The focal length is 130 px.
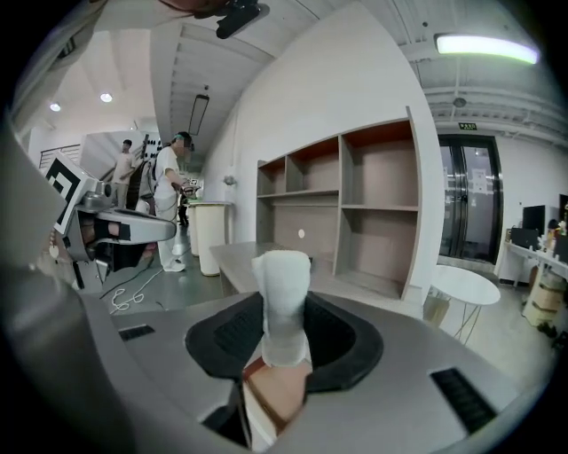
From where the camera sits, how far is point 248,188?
4.224 feet

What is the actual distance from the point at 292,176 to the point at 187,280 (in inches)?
50.73

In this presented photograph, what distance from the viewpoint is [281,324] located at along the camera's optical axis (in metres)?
0.098

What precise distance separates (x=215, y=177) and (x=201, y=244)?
180.7 cm

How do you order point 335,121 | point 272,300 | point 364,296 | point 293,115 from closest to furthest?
point 272,300 < point 364,296 < point 335,121 < point 293,115

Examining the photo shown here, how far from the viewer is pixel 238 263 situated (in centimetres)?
58.8

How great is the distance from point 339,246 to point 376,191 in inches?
10.69

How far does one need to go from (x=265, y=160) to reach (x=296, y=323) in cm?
116.1

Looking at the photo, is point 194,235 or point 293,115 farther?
point 194,235

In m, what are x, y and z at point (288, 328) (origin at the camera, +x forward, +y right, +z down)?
(0.098, 0.002, 0.088)

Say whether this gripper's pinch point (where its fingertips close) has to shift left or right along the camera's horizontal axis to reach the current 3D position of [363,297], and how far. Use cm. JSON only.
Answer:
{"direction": "right", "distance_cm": 24.1}

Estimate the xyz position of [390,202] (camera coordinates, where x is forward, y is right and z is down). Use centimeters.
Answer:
(43.2, 39.4, -8.8)

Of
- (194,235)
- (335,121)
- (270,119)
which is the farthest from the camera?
(194,235)

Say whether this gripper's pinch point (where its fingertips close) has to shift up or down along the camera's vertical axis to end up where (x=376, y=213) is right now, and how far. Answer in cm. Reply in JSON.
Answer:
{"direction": "up", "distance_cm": 10.3}

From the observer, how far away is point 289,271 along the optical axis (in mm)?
100

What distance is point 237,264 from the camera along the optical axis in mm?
576

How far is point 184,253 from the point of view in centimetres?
170.6

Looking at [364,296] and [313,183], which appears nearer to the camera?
[364,296]

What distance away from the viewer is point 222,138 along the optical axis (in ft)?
6.959

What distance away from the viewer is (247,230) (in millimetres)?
1351

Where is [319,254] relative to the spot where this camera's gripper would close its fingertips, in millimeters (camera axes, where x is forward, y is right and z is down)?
(594, 182, 100)

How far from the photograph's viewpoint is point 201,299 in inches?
33.02

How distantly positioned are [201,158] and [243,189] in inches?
143.32

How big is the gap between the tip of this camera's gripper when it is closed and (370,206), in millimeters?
402

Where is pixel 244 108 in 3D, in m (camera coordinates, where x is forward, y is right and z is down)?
(1.401, -0.560, -1.564)

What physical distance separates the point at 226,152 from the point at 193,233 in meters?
1.327

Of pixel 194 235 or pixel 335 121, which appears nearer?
pixel 335 121
